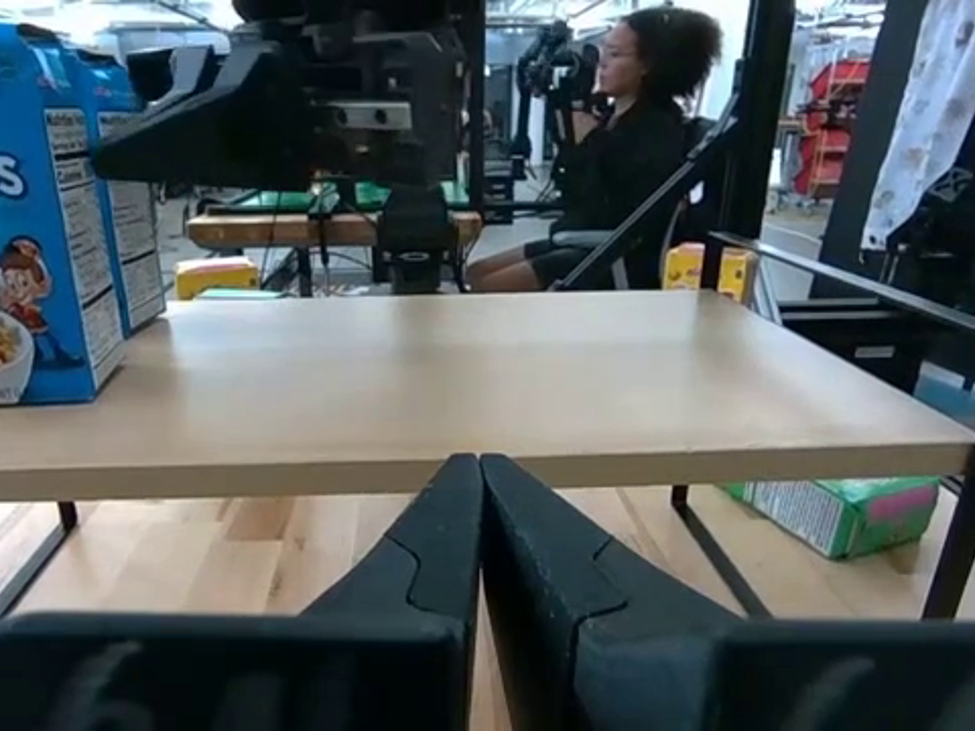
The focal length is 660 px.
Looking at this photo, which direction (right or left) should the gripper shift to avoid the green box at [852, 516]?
left
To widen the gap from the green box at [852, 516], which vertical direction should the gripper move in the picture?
up
